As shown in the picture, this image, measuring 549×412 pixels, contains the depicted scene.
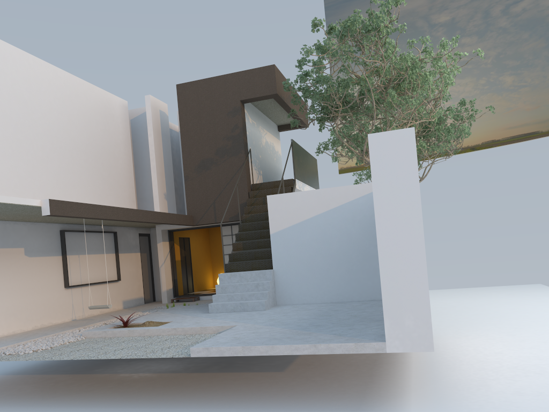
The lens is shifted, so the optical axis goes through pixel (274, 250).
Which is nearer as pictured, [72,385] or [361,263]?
[72,385]

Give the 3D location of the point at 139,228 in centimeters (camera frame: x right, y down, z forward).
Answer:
(-387, -63, 1353)

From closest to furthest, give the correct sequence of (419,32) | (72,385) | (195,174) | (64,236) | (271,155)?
1. (72,385)
2. (64,236)
3. (195,174)
4. (271,155)
5. (419,32)

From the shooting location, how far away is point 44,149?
10270mm

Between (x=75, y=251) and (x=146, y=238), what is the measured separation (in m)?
3.18

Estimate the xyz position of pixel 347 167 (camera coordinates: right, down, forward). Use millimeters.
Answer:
(3636, -4154, 23517)

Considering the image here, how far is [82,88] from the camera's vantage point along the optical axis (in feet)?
38.2

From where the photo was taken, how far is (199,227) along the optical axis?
13.2 metres

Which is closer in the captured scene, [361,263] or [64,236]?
[361,263]

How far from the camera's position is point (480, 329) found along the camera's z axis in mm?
9162

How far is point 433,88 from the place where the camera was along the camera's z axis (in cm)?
1123

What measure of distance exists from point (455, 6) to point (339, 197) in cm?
1647

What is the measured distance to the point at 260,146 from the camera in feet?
43.9

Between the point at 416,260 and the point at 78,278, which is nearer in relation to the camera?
the point at 416,260

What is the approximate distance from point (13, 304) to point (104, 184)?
415 cm

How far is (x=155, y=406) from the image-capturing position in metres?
6.00

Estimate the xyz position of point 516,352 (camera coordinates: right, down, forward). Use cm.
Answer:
(367, 154, 719)

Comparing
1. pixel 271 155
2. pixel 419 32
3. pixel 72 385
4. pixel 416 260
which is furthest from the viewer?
pixel 419 32

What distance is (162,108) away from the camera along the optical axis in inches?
540

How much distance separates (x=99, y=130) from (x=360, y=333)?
9448mm

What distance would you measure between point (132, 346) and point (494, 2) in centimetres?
2077

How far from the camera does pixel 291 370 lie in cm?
723

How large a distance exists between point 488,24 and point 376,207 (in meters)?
19.2
